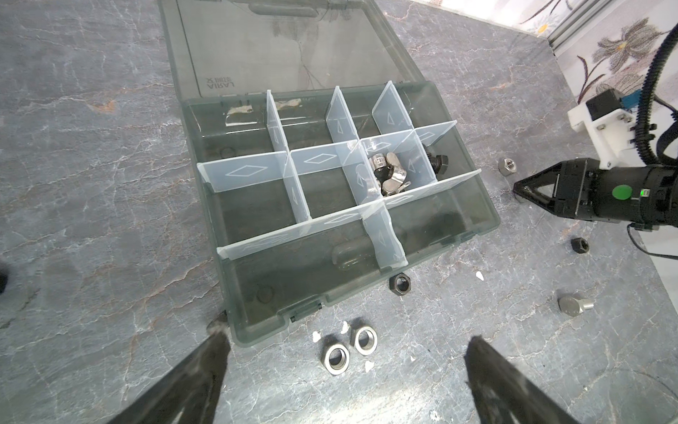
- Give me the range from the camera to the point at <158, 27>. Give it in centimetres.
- About 27.7 cm
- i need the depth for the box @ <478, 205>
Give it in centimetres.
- About 29.6 cm
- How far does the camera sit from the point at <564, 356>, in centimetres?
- About 30.6 cm
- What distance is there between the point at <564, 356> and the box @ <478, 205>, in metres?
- About 0.222 m
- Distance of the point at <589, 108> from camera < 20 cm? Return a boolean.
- False
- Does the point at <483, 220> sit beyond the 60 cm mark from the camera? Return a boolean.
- False
